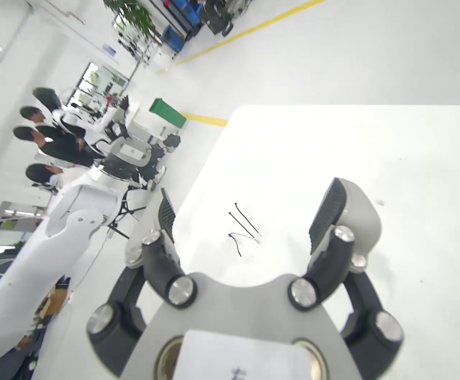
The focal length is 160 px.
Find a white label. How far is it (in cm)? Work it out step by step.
Position in the image: (208, 355)
Edge pixels: (179, 355), (309, 355)
Apparent size = 309 - 179 = 130 px
Real size ≈ 3.5 cm
Distance = focal length × real size / apparent size = 160 × 3.5 / 130 = 4.3 cm
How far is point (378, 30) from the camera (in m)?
1.13
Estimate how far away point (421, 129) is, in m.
0.25
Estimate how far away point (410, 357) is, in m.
0.18
